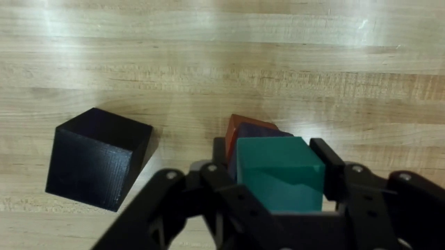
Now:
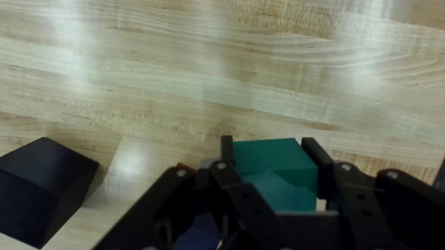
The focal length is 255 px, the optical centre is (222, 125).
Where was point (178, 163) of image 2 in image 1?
[233, 114]
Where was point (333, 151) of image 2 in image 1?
[391, 75]
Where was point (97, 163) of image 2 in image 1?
[150, 127]
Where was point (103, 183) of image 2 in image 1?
[158, 147]
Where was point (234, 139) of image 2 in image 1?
[288, 79]
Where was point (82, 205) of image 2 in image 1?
[141, 172]
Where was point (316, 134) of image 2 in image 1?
[373, 60]
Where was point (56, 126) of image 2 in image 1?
[105, 94]
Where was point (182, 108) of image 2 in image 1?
[231, 54]
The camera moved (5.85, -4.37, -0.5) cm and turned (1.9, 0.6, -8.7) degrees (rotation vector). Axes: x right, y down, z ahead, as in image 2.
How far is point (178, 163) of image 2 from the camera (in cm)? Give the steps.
Same point in image 1: (233, 114)
Lens distortion: small
Without the rotation = (233, 114) rotated by (-1.9, -0.6, 8.7) degrees = (231, 124)
Disparity in x = 231 - 178 = 53 px
Pixels from centre = 231 - 222 = 9 px
Depth = (focal length * move right - pixels from centre * move ahead) / disparity = (255 * 5.85 - 9 * (-0.5)) / 53 = (1491.75 - (-4.5)) / 53 = 1496.25 / 53 = 28.2 cm
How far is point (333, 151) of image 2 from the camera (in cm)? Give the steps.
Same point in image 1: (391, 75)
Lens distortion: small
Without the rotation = (391, 75) rotated by (-1.9, -0.6, 8.7) degrees = (391, 110)
Disparity in x = 391 - 333 = 58 px
Pixels from centre = 391 - 222 = 169 px
Depth = (focal length * move right - pixels from centre * move ahead) / disparity = (255 * 5.85 - 169 * (-0.5)) / 58 = (1491.75 - (-84.5)) / 58 = 1576.25 / 58 = 27.2 cm
